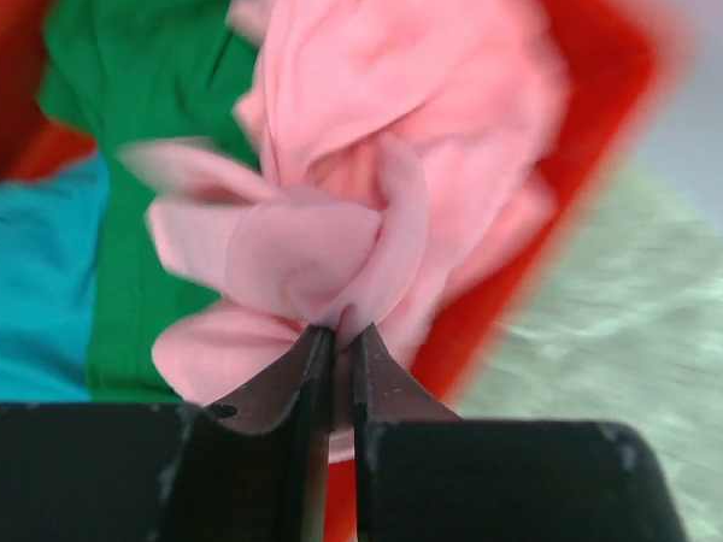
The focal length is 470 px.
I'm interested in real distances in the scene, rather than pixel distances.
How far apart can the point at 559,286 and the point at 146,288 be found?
0.926ft

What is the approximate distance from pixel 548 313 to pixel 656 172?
13.7 cm

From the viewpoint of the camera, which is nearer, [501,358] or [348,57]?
[348,57]

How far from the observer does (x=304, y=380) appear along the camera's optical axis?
0.092 m

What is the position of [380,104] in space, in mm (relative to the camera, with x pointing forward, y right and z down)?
(253, 10, -90)

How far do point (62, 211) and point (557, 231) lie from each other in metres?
0.273

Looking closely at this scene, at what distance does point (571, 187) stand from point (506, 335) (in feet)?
0.409

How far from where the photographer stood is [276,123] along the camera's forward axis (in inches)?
9.68

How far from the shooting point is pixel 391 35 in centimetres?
26.0

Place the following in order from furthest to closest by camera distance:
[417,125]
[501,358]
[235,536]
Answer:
[501,358], [417,125], [235,536]

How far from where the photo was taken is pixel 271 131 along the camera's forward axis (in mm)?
248

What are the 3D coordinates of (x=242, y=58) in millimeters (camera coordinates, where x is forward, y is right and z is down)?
(252, -64, -114)

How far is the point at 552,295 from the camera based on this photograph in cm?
35.1

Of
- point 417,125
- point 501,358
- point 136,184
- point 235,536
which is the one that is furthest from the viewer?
point 501,358

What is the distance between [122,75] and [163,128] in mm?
31

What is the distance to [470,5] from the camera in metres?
0.272

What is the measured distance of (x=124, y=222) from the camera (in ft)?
0.827

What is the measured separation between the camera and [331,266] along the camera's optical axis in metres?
0.147

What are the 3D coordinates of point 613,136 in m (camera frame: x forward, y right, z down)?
(0.262, 0.143, -0.076)

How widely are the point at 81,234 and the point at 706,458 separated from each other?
0.488 metres

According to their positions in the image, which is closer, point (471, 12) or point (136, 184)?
point (136, 184)

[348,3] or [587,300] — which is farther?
[587,300]

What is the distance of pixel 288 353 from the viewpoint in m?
0.107
